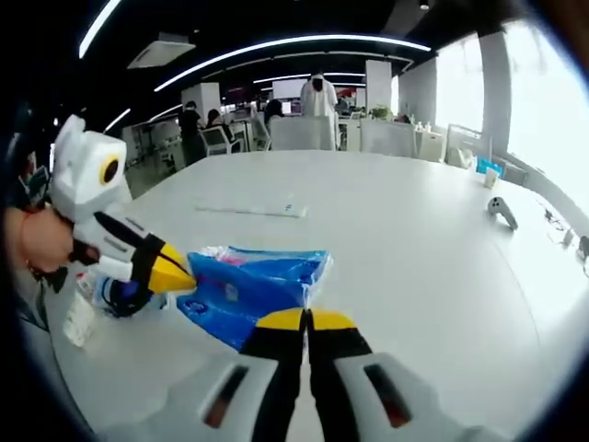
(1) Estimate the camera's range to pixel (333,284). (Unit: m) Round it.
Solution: Roughly 0.25 m from the viewpoint.
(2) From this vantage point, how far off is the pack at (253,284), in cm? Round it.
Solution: Looks like 15 cm.
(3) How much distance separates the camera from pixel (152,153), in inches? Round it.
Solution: I'd say 148 in.
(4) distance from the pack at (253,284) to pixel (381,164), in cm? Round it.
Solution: 70 cm or so.
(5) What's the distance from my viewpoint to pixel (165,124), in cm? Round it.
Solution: Maybe 381 cm.
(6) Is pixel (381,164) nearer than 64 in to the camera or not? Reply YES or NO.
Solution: YES
